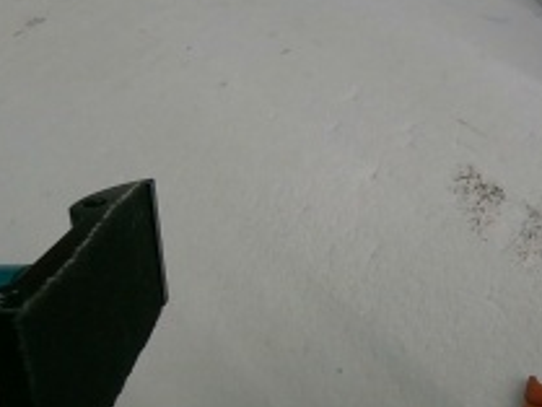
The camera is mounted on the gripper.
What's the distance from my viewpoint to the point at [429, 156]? approximately 19.9 centimeters
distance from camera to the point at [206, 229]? approximately 19.1 centimeters
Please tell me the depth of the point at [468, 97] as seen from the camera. approximately 21.6 centimeters
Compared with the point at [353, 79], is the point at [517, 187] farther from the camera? no
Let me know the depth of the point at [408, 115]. approximately 21.4 centimeters
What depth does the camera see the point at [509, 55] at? approximately 22.9 centimeters
